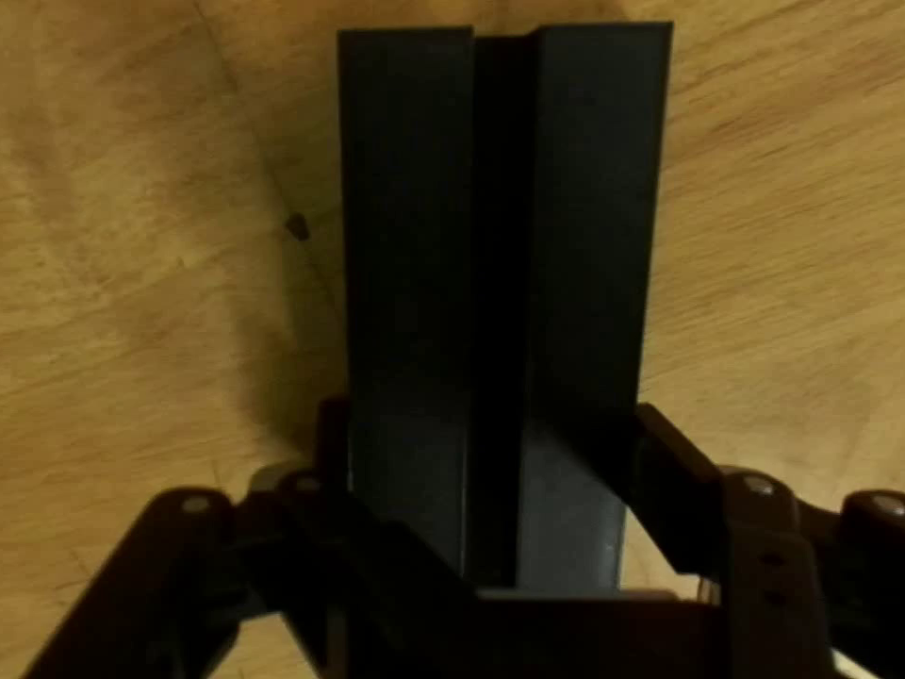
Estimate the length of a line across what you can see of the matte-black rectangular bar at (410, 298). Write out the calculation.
Physical size: about 2.5 cm
Opposite edges: (347, 298), (470, 298)
Size in the image = 470 - 347 = 123 px
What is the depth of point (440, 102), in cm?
12.7
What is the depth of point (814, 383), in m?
0.17
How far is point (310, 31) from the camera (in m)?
0.14
